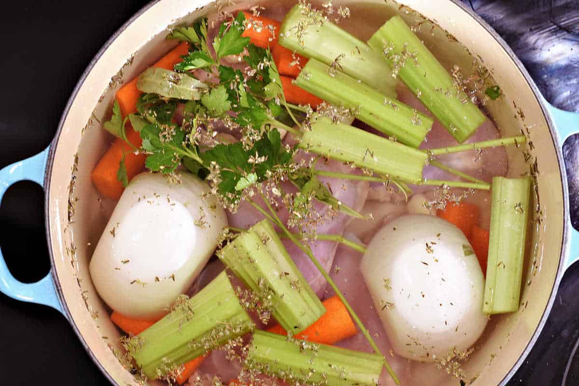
width (the chopped celery at pixel [506, 244]) = 2.0cm.
the chopped celery at pixel [506, 244] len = 7.6cm.
the parsley stem at pixel [478, 145] measured width = 0.3cm.
the white onion at pixel [425, 286] physical width = 6.2cm.
